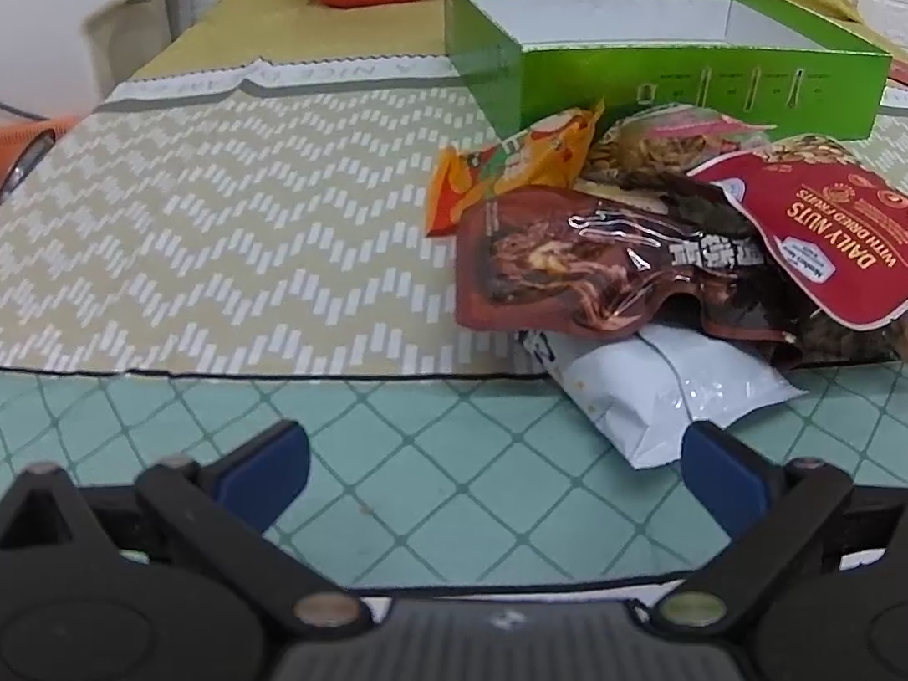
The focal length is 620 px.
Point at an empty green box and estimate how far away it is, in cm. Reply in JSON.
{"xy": [662, 55], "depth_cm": 31.9}
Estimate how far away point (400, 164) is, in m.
0.342
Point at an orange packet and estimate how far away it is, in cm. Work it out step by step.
Position in the image: (512, 172)
Opposite edges: (426, 200), (595, 129)
Apparent size = √((595 − 426)² + (200 − 129)²) = 183 px
Physical size ≈ 9.1 cm
Distance from the camera = focal length × physical size / apparent size = 620 × 9.1 / 183 = 30.8 cm
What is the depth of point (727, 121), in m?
0.294
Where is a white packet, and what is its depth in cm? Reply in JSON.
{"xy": [670, 390], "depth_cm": 18.7}
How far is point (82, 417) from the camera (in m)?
0.195
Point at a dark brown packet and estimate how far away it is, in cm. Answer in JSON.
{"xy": [578, 264], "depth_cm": 22.1}
